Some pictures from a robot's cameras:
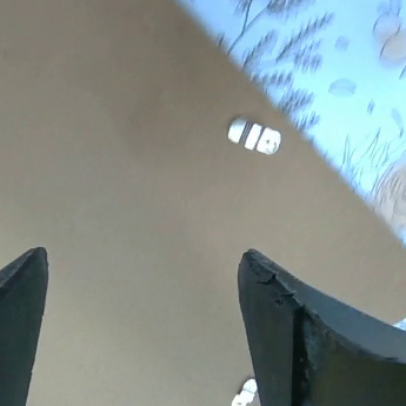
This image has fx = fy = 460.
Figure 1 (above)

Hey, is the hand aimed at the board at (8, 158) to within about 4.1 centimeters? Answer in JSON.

{"estimate": false}

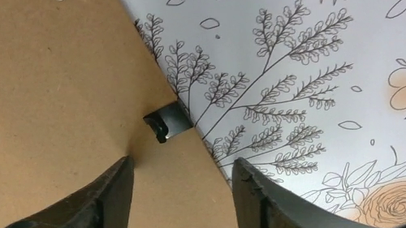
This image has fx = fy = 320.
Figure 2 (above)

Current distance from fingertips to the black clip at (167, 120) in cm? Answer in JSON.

{"estimate_cm": 2.3}

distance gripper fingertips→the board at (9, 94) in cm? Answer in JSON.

{"estimate_cm": 8.4}

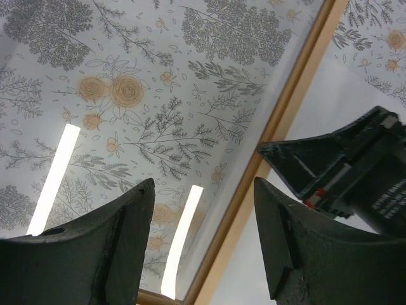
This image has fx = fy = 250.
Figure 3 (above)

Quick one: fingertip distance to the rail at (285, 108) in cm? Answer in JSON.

{"estimate_cm": 17.7}

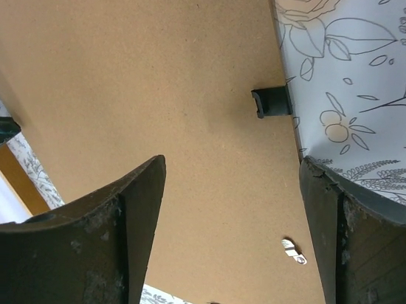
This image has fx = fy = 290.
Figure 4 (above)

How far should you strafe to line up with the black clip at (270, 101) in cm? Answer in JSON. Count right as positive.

{"right_cm": 2.0}

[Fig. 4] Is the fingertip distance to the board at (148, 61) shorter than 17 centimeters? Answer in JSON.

{"estimate": true}

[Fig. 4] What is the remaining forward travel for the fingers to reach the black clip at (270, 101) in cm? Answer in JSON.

{"estimate_cm": 2.0}

